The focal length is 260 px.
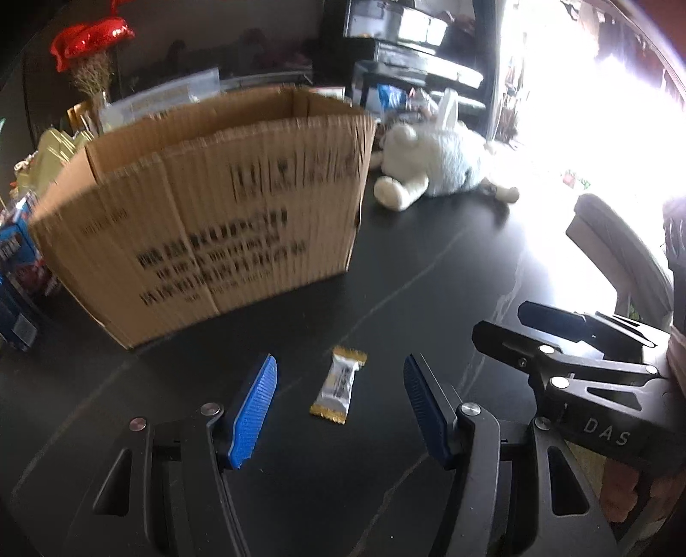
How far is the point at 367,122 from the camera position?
0.475 ft

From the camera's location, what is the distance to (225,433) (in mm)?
66

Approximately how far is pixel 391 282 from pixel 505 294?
0.482 ft

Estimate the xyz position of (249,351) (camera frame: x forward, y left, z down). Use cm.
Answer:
(20.2, 7.4, 4.9)

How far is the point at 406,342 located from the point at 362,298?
58 millimetres

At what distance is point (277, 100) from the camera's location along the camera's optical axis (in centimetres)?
21.9

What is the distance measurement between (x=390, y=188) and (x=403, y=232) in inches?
2.31

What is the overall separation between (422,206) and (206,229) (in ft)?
1.01

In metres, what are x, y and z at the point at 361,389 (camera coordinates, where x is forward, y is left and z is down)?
(0.193, -0.017, 0.075)

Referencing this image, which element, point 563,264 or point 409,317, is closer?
point 409,317

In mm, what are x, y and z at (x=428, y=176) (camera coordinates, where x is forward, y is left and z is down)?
(345, -130, -168)

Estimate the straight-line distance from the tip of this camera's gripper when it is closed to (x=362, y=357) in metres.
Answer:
0.08

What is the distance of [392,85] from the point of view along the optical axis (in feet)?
4.61

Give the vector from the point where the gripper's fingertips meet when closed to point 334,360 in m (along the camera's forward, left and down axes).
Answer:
(0.069, 0.004, 0.019)

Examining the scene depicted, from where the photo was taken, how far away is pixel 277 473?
0.481 feet

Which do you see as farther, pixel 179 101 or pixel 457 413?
pixel 179 101

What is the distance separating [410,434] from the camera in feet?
0.56

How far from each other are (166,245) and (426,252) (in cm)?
26.5

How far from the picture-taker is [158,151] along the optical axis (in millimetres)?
192

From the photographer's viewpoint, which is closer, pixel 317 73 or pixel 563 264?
pixel 563 264

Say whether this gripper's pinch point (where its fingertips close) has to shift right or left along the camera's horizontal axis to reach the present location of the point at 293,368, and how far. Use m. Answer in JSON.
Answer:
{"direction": "left", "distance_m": 0.036}

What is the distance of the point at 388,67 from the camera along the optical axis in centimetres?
114.8

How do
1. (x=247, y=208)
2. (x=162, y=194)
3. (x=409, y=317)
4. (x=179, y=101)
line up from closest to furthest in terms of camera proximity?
(x=162, y=194), (x=247, y=208), (x=409, y=317), (x=179, y=101)

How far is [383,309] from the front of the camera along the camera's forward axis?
0.24 metres

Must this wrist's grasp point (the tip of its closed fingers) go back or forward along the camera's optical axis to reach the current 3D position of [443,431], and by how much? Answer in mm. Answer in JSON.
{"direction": "back", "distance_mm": 62}

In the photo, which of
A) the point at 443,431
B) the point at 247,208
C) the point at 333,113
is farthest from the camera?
the point at 333,113

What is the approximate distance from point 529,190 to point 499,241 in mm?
354
